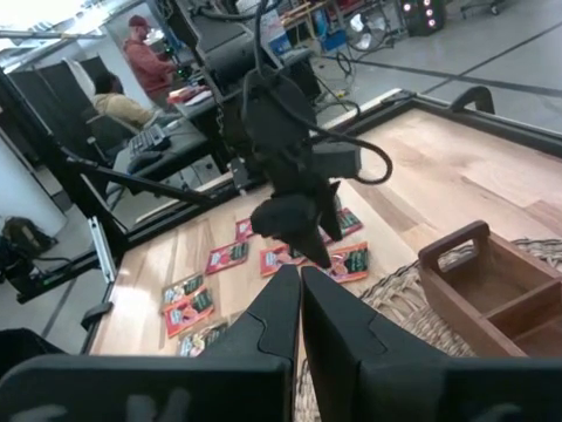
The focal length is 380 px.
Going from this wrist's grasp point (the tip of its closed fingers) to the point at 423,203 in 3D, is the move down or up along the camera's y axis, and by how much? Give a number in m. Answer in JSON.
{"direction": "up", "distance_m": 0.030}

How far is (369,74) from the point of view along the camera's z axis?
4.30m

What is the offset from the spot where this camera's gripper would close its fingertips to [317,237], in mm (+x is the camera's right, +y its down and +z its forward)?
(35, 10, 317)

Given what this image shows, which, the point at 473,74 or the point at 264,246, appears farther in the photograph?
the point at 473,74

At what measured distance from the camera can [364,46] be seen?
17.376 feet

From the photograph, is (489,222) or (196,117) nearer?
(489,222)

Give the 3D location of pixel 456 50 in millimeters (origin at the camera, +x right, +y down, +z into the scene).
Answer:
(1689, -1547, 3750)

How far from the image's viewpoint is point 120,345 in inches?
22.05

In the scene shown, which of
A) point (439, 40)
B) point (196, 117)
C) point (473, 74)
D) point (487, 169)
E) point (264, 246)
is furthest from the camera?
point (439, 40)

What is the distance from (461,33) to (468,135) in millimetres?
4229

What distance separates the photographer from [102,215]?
82.4 cm

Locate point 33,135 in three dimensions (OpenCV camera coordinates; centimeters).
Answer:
(-48.9, -14.9, 72.2)

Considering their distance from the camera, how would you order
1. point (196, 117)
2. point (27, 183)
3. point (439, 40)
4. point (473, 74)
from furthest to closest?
point (439, 40) → point (27, 183) → point (473, 74) → point (196, 117)

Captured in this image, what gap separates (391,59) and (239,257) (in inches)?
176.29

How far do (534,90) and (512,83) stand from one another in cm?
21.9

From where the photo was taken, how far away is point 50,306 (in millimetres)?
2775

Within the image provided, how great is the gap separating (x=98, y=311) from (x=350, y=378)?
704 millimetres

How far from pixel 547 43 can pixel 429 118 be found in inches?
122.21

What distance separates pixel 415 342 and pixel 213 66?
15.41 inches

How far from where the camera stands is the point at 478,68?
10.524ft

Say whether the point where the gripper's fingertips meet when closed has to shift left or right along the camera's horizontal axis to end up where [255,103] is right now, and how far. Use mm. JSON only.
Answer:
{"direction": "left", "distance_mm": 28}

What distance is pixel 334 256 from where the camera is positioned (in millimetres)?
527

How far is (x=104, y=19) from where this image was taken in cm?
424.5

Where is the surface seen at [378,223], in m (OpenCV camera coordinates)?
(0.138, 0.018, 0.548)

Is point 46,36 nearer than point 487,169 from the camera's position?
No

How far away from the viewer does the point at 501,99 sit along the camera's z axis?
2636mm

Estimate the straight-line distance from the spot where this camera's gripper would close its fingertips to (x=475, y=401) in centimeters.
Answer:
7.3
